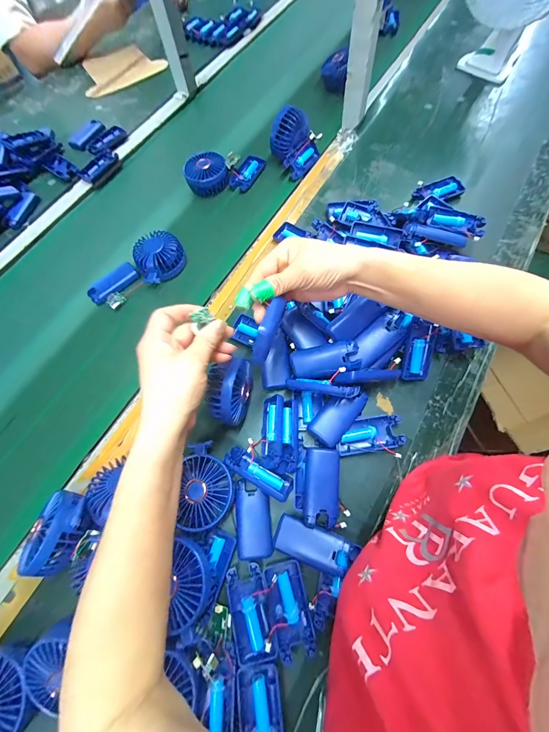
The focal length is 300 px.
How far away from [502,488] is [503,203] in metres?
0.550

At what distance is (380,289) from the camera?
325 millimetres

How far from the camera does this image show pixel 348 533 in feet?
1.235

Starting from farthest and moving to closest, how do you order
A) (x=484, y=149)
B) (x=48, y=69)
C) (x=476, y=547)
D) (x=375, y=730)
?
(x=48, y=69) → (x=484, y=149) → (x=476, y=547) → (x=375, y=730)

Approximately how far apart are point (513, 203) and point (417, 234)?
0.241 meters

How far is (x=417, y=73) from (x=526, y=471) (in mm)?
881

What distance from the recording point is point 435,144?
2.026 feet

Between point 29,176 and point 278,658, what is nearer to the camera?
point 278,658

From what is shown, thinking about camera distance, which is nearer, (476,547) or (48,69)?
(476,547)

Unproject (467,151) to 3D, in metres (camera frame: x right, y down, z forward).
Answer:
(0.390, -0.434, 0.603)

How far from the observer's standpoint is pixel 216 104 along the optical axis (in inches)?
36.81

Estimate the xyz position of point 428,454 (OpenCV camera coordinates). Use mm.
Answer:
(209, 121, 406)

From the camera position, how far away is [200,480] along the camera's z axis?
37.1 centimetres

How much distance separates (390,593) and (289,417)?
215 mm

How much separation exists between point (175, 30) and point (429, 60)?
576mm

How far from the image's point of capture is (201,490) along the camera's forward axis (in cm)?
36.5

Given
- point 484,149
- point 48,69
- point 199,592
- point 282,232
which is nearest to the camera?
point 199,592

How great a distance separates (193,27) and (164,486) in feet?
3.689

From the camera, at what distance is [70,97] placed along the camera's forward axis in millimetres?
735

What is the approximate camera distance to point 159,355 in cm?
26.6

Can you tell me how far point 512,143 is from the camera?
0.589 meters

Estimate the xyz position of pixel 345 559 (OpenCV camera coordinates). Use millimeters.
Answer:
(83, 227, 350)

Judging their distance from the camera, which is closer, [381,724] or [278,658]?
[381,724]
